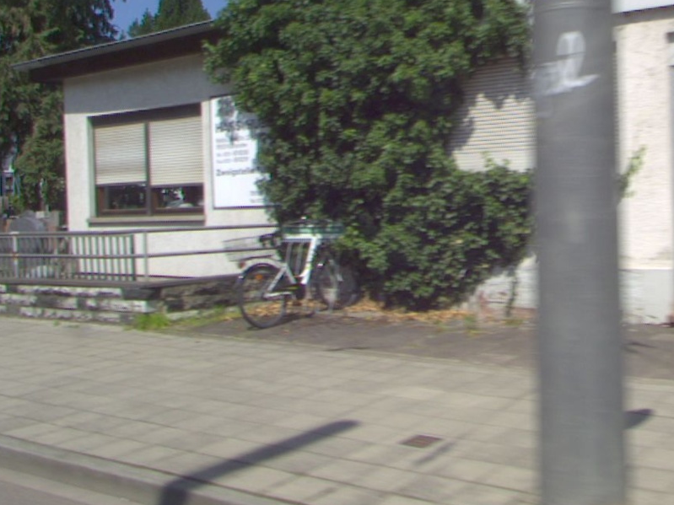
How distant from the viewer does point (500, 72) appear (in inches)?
345

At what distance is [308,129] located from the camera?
996 centimetres

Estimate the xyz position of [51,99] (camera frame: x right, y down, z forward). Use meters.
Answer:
(-8.76, -4.65, 27.99)

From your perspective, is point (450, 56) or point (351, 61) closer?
point (450, 56)

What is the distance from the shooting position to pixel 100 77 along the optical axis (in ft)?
44.3

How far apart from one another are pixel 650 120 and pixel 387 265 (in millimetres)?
3360

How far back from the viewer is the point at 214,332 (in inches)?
361

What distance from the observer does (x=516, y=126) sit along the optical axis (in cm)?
871

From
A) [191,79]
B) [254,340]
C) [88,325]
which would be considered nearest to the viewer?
[254,340]

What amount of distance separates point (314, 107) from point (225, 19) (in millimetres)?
1820

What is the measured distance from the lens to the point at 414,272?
30.2ft

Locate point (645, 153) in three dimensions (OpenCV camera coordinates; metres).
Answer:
(3.00, -0.93, 7.69)

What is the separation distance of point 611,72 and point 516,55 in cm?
552

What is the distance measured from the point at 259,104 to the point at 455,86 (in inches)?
105

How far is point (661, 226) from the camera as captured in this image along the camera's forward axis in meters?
7.61

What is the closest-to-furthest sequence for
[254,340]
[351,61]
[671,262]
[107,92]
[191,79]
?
[671,262] < [254,340] < [351,61] < [191,79] < [107,92]

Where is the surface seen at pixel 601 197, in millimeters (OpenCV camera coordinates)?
(1042, -205, 3152)

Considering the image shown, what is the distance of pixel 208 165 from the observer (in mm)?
11944

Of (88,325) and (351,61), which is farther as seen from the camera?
(88,325)

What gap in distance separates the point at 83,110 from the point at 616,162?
39.2 ft

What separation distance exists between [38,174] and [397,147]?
20.7 metres

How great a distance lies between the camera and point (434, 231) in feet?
30.0
